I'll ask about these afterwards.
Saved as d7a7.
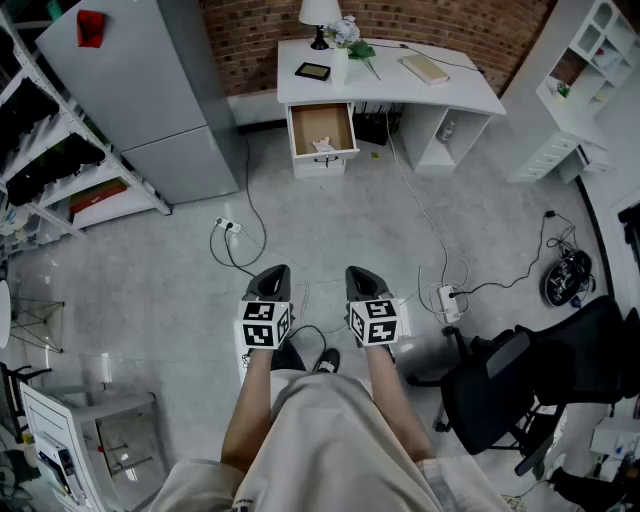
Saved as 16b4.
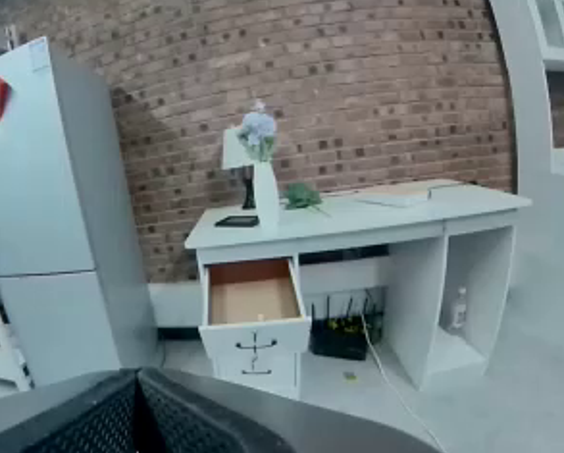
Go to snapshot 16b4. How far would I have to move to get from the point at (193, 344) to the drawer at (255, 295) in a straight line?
75.9 centimeters
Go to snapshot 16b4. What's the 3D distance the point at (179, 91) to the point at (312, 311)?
131.0 centimeters
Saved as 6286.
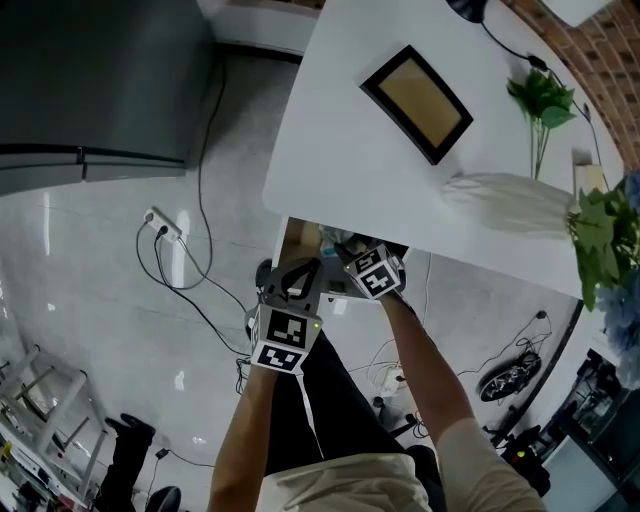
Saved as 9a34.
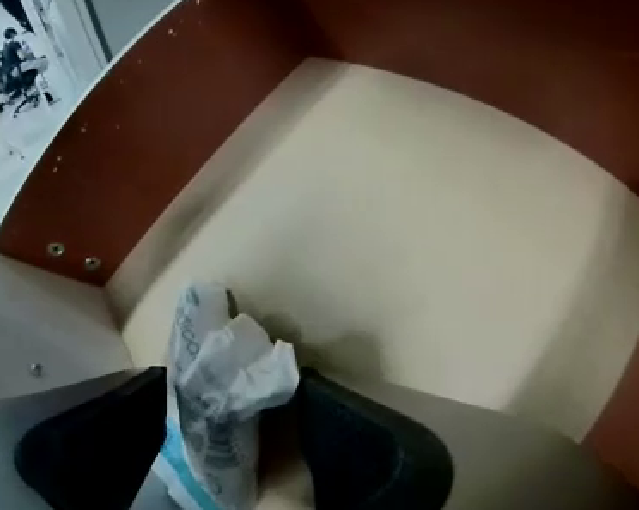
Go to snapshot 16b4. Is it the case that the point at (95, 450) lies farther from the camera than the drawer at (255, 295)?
no
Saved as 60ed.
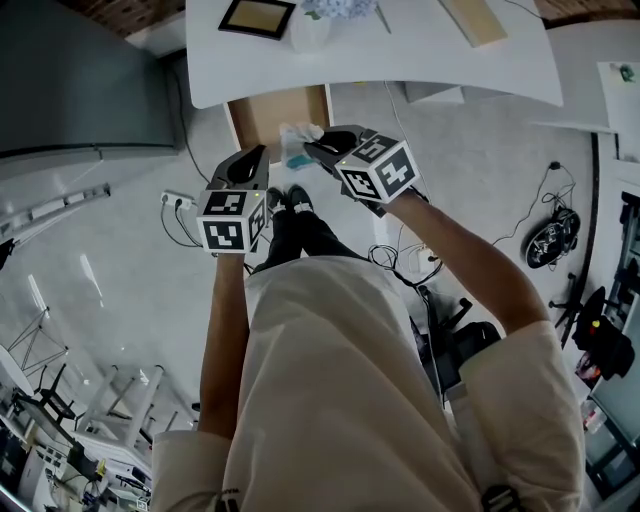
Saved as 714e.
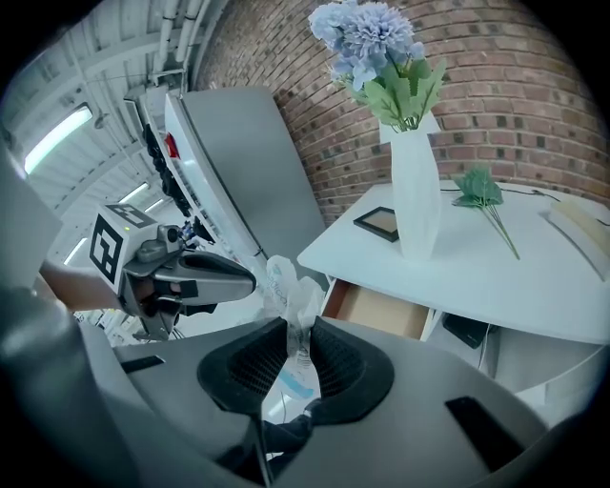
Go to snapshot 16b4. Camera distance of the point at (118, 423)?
7.9 centimeters
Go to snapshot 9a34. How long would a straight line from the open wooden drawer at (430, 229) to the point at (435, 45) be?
10.6 centimeters
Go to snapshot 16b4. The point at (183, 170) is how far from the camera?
139.1 centimeters
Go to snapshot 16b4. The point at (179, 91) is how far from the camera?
129.6 centimeters
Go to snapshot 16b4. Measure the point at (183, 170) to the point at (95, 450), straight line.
143.7 centimeters
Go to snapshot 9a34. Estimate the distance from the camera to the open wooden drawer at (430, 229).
12.5 centimeters
